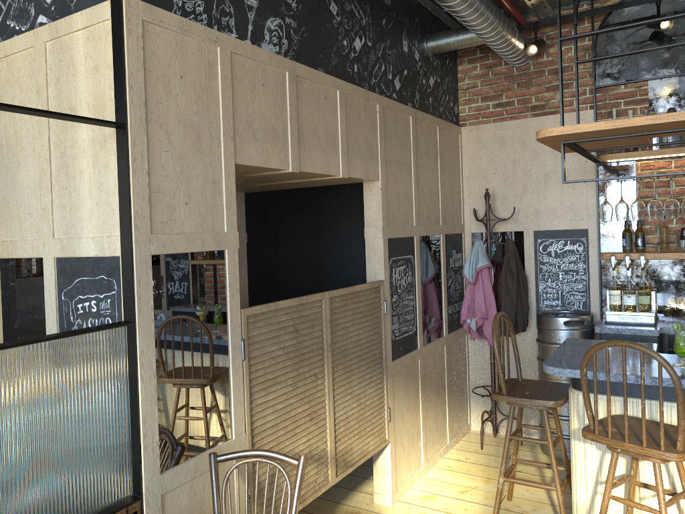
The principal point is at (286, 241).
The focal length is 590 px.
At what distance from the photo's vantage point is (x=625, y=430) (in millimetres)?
2504

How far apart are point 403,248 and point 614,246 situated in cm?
169

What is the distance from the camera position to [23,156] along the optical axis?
2346 millimetres

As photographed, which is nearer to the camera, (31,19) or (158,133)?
(158,133)

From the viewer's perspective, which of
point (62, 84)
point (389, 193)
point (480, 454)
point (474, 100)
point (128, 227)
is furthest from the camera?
point (474, 100)

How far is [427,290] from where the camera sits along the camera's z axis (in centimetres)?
421

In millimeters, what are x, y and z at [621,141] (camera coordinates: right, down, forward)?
(1840, -552, 3245)

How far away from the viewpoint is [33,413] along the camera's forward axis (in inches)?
67.4

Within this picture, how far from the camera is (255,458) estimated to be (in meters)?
2.15

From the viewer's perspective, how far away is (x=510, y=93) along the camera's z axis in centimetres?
468

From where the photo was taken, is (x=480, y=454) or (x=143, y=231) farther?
(x=480, y=454)

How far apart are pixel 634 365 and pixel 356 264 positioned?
226 cm

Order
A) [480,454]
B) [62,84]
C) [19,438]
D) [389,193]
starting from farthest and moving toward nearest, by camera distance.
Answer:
1. [480,454]
2. [389,193]
3. [62,84]
4. [19,438]

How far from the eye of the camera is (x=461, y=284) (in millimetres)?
4833

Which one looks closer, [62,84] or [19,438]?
[19,438]

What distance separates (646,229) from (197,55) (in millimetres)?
3535

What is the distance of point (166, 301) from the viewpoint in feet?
6.92

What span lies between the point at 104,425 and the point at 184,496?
1.54 ft

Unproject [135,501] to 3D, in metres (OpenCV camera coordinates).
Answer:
(-0.50, 0.87, 1.97)

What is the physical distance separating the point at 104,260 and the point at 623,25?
9.03 ft

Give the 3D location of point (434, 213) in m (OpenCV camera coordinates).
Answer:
(1.09, -0.21, 4.35)

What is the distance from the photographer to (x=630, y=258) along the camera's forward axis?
13.4ft

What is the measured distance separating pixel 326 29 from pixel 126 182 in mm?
1645
